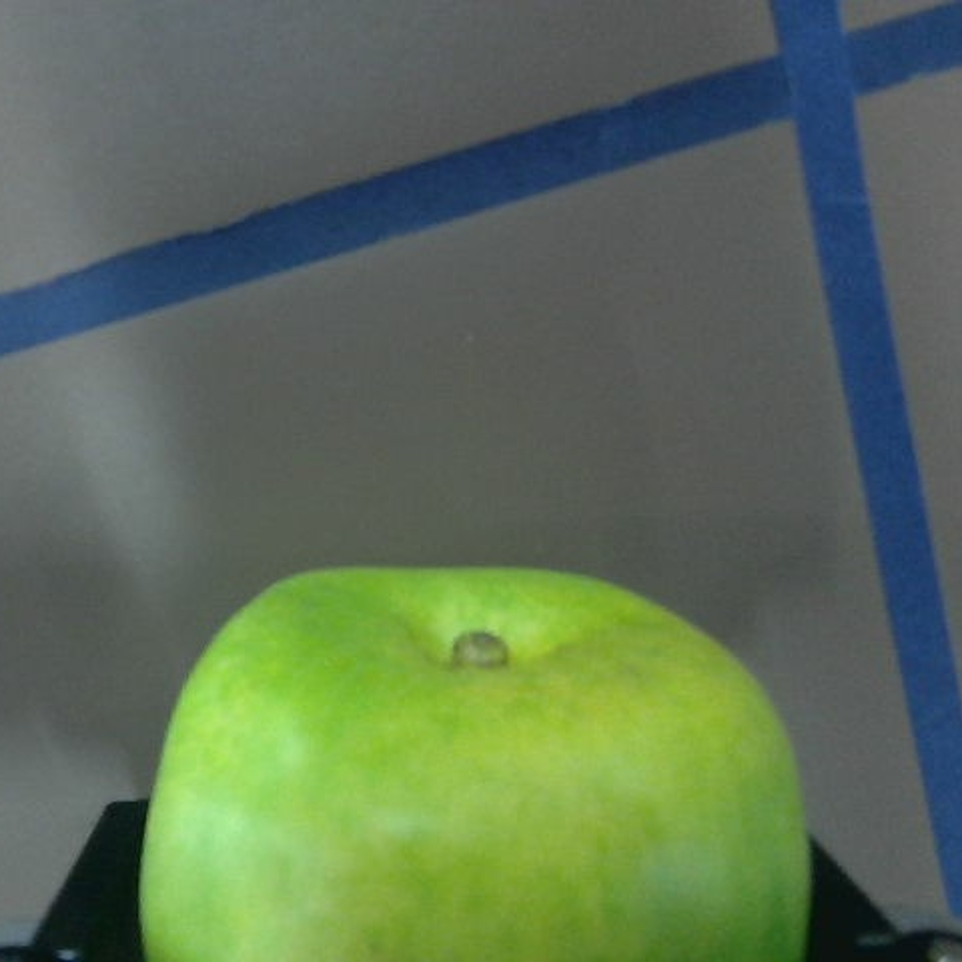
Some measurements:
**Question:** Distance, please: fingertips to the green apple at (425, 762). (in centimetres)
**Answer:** Around 6.0 centimetres

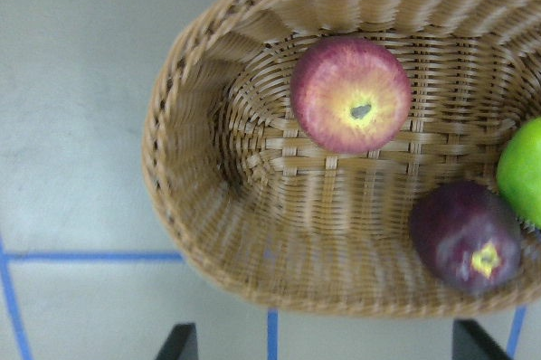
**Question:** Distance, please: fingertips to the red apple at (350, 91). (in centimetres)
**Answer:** Around 14.6 centimetres

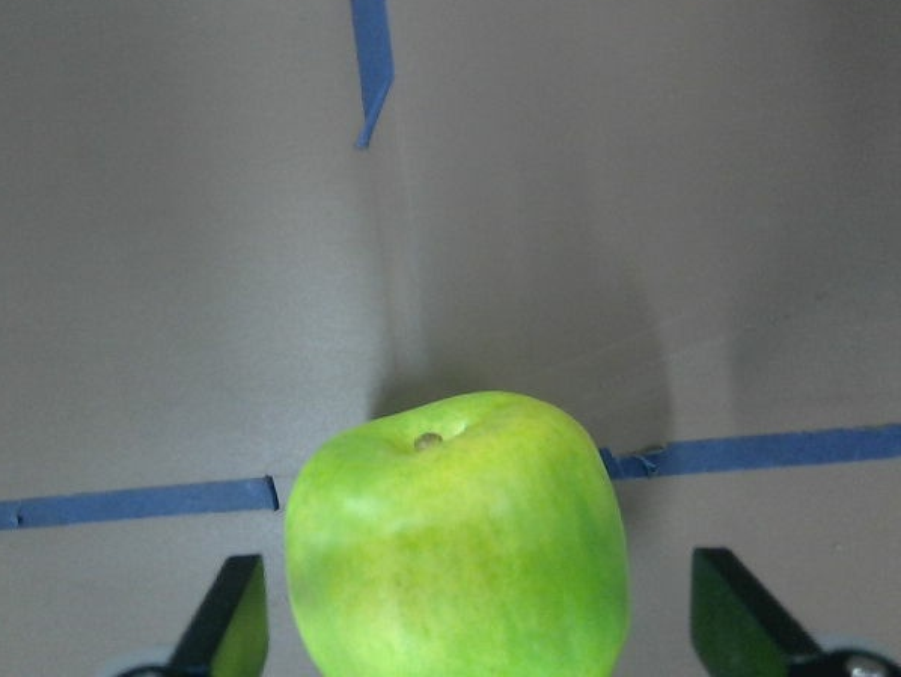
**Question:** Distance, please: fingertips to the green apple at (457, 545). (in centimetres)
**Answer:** Around 2.5 centimetres

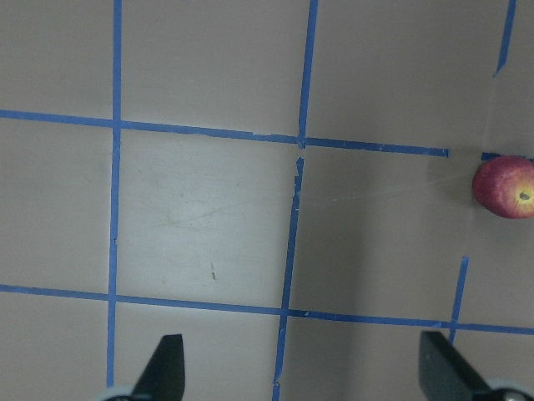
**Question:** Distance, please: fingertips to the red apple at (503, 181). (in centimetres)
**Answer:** Around 40.5 centimetres

